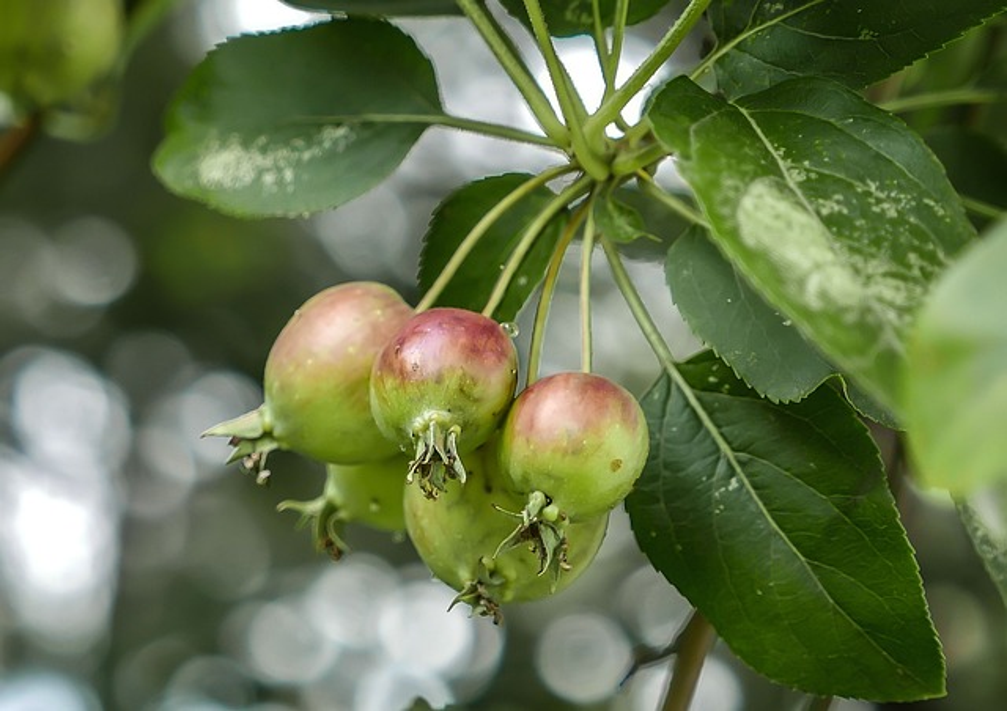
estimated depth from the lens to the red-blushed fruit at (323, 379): 31.9 cm
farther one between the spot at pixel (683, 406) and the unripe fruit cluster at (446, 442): The spot at pixel (683, 406)
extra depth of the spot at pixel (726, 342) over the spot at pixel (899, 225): 5.2 cm
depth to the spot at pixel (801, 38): 32.4 cm
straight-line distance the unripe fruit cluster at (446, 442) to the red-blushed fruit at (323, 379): 2.9 cm
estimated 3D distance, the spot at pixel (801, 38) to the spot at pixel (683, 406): 6.7 cm
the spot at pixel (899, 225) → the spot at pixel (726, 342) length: 5.7 cm
